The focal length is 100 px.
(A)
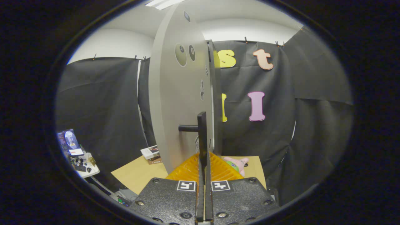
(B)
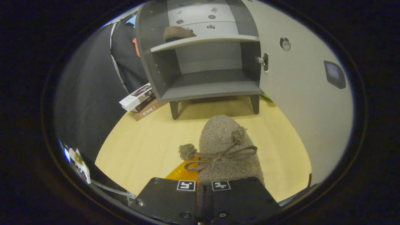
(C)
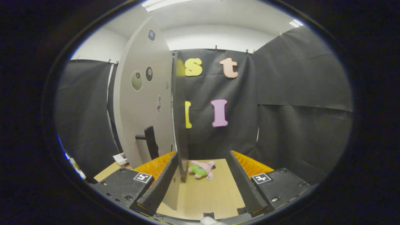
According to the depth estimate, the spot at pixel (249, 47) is 90.5 centimetres from the camera.
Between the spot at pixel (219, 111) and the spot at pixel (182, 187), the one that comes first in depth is the spot at pixel (182, 187).
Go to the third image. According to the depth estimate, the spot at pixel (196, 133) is 102.6 centimetres from the camera.
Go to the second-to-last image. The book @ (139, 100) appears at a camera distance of 45.3 centimetres.
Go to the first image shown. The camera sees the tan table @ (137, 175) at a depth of 51.3 centimetres.
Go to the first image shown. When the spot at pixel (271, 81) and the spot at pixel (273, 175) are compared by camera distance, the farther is the spot at pixel (273, 175).
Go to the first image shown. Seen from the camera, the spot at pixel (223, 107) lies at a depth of 95.5 centimetres.
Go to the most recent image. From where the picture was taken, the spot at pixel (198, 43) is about 92.0 centimetres away.
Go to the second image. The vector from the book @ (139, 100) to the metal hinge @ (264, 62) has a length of 56.2 centimetres.
